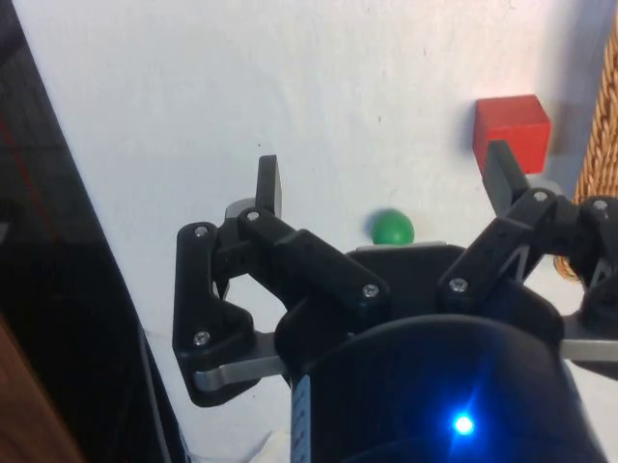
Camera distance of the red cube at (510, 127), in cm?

47.1

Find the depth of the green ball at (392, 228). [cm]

56.7

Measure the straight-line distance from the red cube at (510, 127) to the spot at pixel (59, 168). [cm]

127.2

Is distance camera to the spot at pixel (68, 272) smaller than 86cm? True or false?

False

